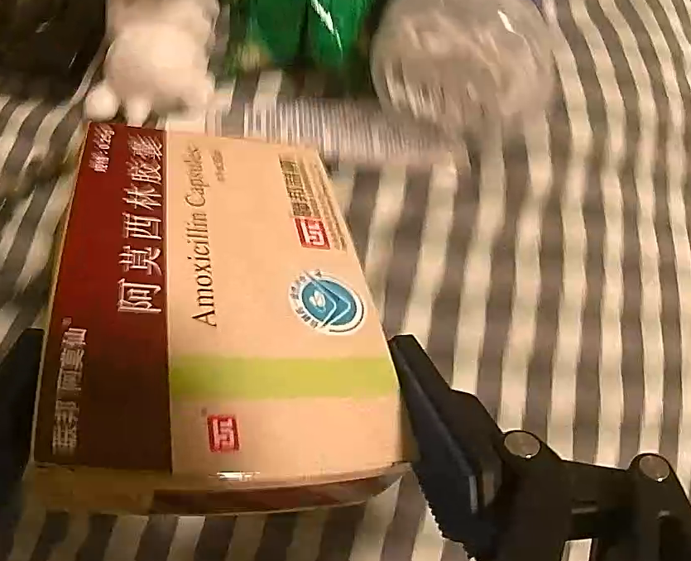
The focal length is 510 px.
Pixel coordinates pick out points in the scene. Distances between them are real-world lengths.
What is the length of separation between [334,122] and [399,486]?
0.412ft

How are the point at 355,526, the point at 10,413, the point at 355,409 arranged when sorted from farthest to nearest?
the point at 355,526, the point at 355,409, the point at 10,413

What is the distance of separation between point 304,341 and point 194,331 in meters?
0.022

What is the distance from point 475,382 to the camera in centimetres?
15.7

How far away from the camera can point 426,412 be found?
9.5 cm

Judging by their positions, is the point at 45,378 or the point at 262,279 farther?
the point at 262,279

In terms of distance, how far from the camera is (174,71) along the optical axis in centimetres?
17.5

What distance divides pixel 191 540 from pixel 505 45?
0.176 meters

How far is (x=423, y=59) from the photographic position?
14.6 cm

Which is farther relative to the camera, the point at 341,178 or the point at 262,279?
the point at 341,178

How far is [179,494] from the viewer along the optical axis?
0.081m

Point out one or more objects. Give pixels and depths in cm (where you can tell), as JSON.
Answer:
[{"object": "water bottle", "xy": [469, 28]}, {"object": "white plush toy", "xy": [159, 45], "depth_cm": 17.3}, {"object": "medicine box", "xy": [221, 309], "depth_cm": 10.0}, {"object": "green packet", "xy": [304, 20], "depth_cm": 18.1}]

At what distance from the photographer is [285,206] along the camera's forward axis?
125 millimetres

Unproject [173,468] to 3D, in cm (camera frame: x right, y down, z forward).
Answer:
(-2.7, 3.2, 7.8)

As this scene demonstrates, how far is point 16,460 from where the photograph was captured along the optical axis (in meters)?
0.074

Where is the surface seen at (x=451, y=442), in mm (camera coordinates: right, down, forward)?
(20, 28, 86)

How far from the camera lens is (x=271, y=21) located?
0.606 feet

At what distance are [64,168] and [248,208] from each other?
0.111 m
